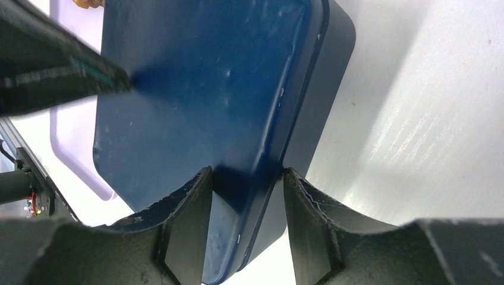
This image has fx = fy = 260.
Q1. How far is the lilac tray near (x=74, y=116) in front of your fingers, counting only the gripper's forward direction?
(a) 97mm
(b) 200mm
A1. (b) 200mm

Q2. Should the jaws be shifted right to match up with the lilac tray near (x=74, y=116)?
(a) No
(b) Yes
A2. (a) No

